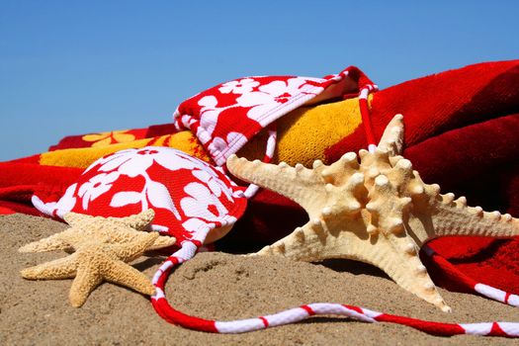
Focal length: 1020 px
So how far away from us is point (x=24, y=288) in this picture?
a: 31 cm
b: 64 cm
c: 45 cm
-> b
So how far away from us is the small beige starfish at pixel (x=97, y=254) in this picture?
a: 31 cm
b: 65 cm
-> b
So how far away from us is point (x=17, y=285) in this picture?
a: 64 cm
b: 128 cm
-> a
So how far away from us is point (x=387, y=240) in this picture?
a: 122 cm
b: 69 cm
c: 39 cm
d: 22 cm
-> b
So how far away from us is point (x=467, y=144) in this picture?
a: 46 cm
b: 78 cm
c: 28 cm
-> b
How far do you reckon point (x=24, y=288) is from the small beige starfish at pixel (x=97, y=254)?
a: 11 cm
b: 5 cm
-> b
